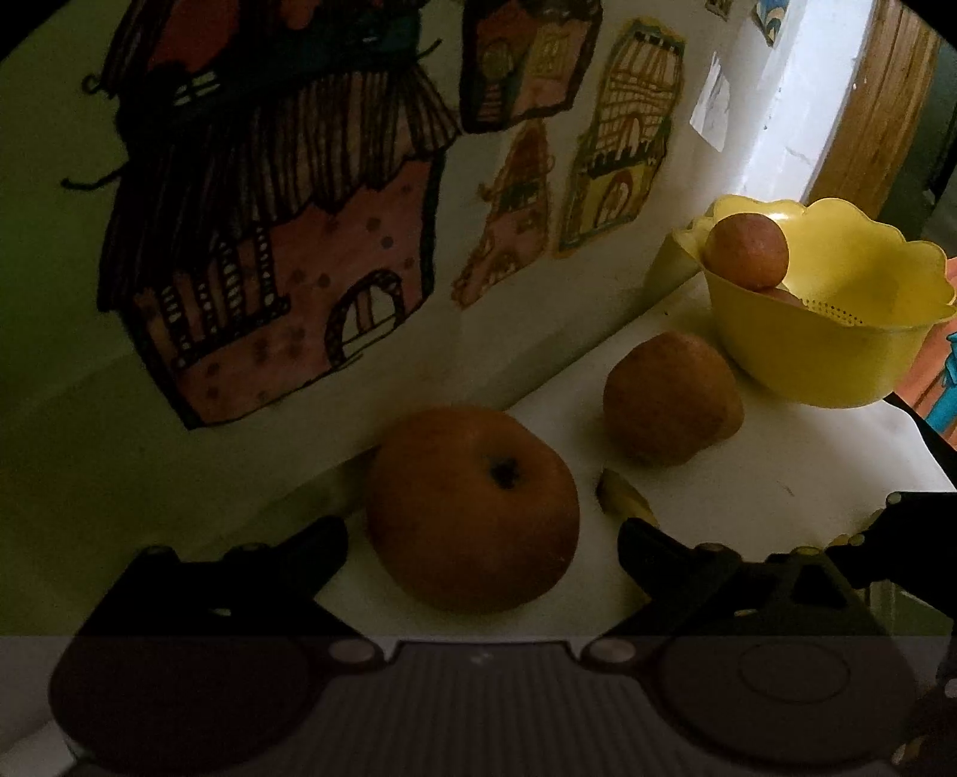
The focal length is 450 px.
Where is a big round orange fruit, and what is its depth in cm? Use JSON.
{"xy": [473, 508], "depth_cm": 12.2}
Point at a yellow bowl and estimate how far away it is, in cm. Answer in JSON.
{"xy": [838, 359], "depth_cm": 18.7}
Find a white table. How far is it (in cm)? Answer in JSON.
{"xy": [778, 467], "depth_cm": 22.9}
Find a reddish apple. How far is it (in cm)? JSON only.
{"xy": [748, 251], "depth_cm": 23.6}
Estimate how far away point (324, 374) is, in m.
0.109
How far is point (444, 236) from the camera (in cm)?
11.0
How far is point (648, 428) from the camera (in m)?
0.188
